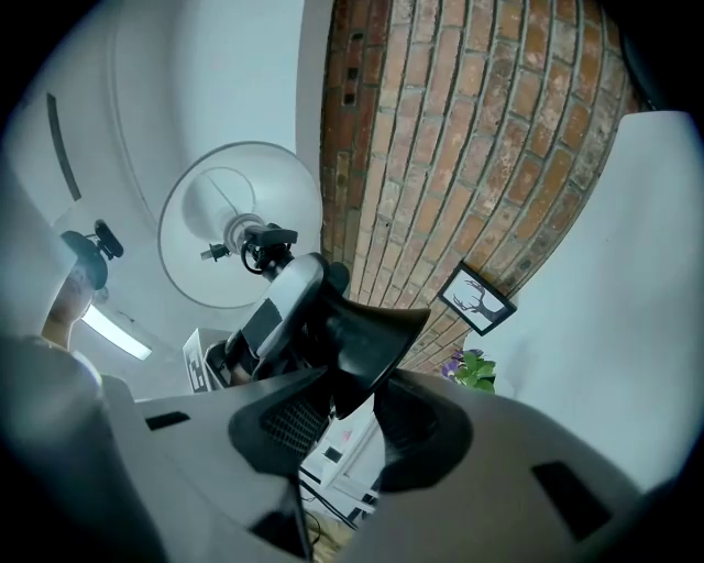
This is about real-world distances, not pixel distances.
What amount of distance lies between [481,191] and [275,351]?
0.473 metres

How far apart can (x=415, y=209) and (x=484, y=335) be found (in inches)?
17.28

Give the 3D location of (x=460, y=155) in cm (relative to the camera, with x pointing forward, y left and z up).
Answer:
(27.8, -24.1, 28.3)

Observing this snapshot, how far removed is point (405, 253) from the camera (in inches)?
20.63

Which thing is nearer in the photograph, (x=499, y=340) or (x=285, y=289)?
(x=285, y=289)

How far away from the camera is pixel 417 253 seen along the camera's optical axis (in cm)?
49.7

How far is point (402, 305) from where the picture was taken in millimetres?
674

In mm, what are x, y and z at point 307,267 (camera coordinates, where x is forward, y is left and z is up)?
(104, 29, 9)

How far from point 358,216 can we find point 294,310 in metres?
0.509

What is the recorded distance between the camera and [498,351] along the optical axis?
33.3 cm

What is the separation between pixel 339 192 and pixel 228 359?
1.835 ft

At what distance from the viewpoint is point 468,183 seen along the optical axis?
0.997 feet

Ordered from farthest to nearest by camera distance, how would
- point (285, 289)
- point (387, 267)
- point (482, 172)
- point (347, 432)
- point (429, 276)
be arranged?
point (347, 432)
point (387, 267)
point (429, 276)
point (482, 172)
point (285, 289)

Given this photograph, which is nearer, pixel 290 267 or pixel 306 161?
pixel 290 267

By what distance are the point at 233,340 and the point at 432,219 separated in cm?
48.1

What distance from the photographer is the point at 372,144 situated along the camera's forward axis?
371mm

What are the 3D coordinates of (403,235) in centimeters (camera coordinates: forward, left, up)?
(49.1, -15.7, 14.4)

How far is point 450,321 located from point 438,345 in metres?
0.181

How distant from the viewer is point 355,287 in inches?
30.98

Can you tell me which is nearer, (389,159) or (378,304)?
(389,159)

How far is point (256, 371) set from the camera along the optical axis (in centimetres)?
10.3

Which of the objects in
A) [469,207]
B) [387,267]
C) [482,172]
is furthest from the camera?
[387,267]

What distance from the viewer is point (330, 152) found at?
1.462 feet
